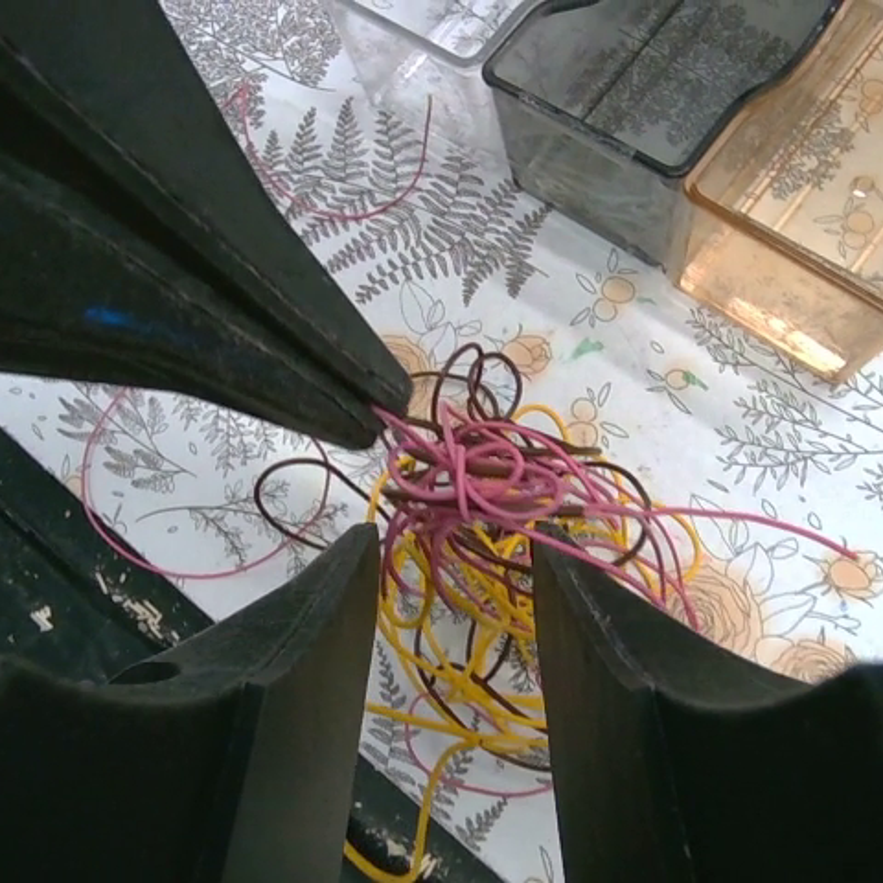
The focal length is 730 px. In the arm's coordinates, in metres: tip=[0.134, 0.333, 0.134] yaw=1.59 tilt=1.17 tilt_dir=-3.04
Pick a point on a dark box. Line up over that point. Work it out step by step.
Dark box: pixel (644, 92)
Going straight down, the gripper lands at: (515, 594)
Offset right in the picture: about 0.059 m
Offset up in the picture: about 0.207 m
Picture right, in the arm's axes = (cos(yaw), sin(yaw)) = (cos(1.59), sin(1.59)) = (-0.019, 1.000)
Picture up, in the arm's axes = (-sin(yaw), cos(yaw)) = (-1.000, -0.019)
Move = offset right * picture right + offset up * picture up = 0.059 * (-0.019, 1.000) + 0.207 * (-1.000, -0.019) = (-0.208, 0.055) m
New position = tip + move = (0.134, 0.333) + (-0.208, 0.055) = (-0.074, 0.388) m
Distance to move = sqrt((-0.208)^2 + 0.055^2) = 0.215 m
Already lined up (within 0.02 m)? 0.215 >= 0.02, so no
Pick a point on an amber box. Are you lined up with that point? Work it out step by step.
Amber box: pixel (847, 166)
Going straight down, the gripper lands at: (515, 594)
Offset right in the picture: about 0.134 m
Offset up in the picture: about 0.163 m
Picture right, in the arm's axes = (cos(yaw), sin(yaw)) = (cos(1.59), sin(1.59)) = (-0.019, 1.000)
Picture up, in the arm's axes = (-sin(yaw), cos(yaw)) = (-1.000, -0.019)
Move = offset right * picture right + offset up * picture up = 0.134 * (-0.019, 1.000) + 0.163 * (-1.000, -0.019) = (-0.166, 0.131) m
New position = tip + move = (0.134, 0.333) + (-0.166, 0.131) = (-0.032, 0.464) m
Distance to move = sqrt((-0.166)^2 + 0.131^2) = 0.211 m
Lined up (within 0.02 m)? 0.211 >= 0.02, so no
